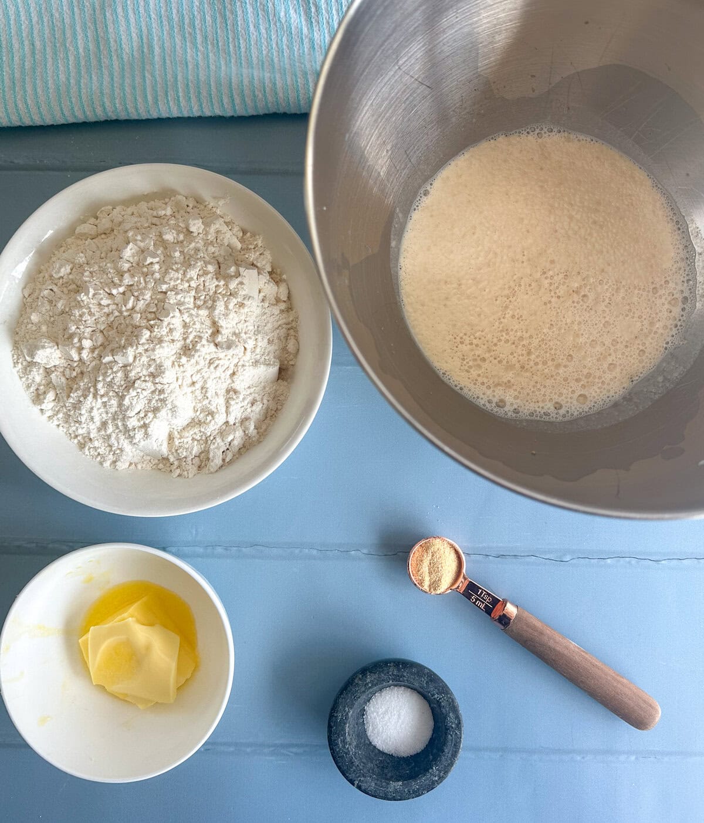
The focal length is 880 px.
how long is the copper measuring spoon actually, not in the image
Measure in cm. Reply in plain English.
Estimated 13.8 centimetres.

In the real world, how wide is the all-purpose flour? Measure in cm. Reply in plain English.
Around 11.8 centimetres across.

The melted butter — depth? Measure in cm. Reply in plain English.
About 39.4 centimetres.

